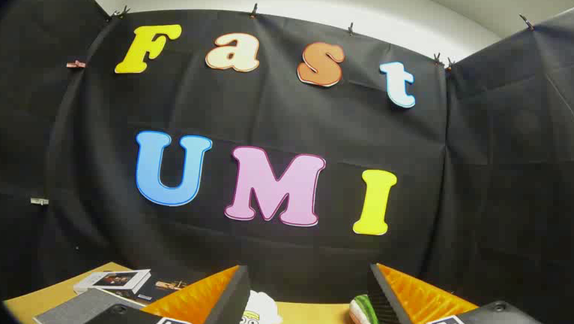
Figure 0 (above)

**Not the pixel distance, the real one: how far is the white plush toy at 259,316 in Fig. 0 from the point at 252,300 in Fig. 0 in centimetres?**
6.4

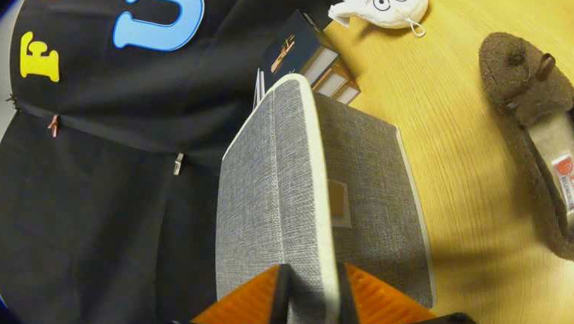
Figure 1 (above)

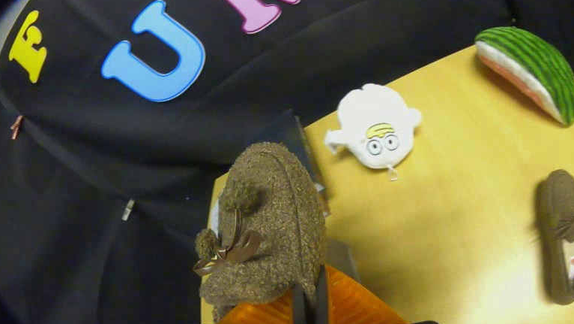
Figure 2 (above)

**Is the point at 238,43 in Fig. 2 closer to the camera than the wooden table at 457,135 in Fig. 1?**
no

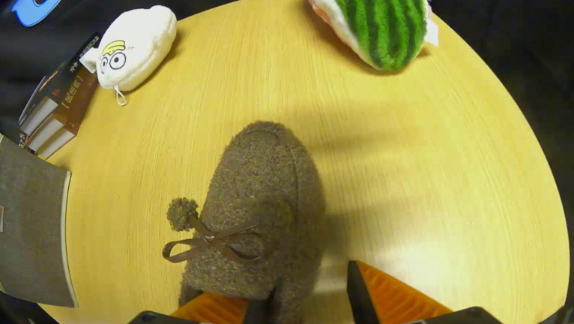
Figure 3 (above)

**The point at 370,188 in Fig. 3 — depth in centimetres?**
19.5

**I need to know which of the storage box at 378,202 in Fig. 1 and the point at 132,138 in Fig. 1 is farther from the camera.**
point at 132,138 in Fig. 1

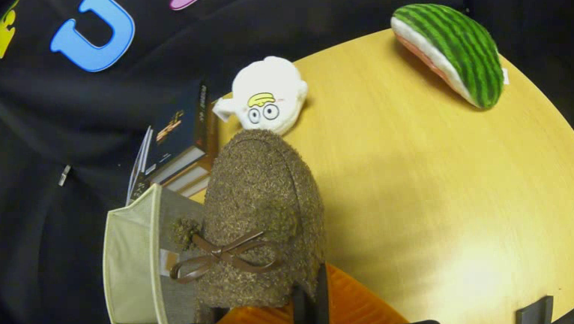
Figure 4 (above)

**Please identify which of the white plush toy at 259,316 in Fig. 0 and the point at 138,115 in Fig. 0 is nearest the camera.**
white plush toy at 259,316 in Fig. 0

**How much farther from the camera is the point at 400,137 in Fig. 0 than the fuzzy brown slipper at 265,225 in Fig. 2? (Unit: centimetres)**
91.9

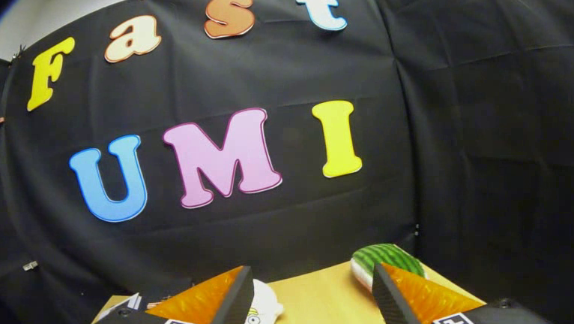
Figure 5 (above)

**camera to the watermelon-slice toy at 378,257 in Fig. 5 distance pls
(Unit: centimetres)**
52.4

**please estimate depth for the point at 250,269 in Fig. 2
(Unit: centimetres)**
11.6

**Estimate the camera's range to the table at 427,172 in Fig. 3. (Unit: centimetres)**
18.6

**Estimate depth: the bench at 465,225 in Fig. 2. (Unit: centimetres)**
31.4

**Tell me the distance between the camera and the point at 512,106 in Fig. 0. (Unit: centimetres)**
69.2

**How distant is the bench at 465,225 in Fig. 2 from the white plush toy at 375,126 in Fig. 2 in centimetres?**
26.2

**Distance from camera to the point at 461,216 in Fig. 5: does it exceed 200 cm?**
no

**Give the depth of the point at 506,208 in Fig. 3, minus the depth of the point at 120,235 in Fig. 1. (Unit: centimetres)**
-65.6

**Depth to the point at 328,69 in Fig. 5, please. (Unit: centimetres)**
91.7

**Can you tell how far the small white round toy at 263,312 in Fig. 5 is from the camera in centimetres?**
48.3

